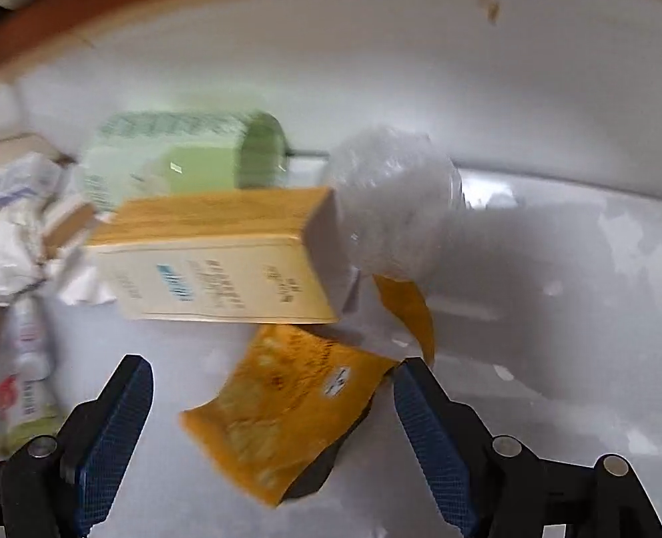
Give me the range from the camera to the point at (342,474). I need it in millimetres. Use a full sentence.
In camera coordinates, the point at (342,474) has a depth of 162 mm.
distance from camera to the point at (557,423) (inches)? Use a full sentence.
The distance between the lens and the point at (557,423) is 5.8 in.
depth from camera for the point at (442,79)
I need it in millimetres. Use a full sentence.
The point at (442,79) is at a depth of 159 mm.
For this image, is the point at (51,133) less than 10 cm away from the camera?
No
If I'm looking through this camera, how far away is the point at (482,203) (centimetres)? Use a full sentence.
The point at (482,203) has a depth from the camera of 19.0 cm.
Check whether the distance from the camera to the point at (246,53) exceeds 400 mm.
No
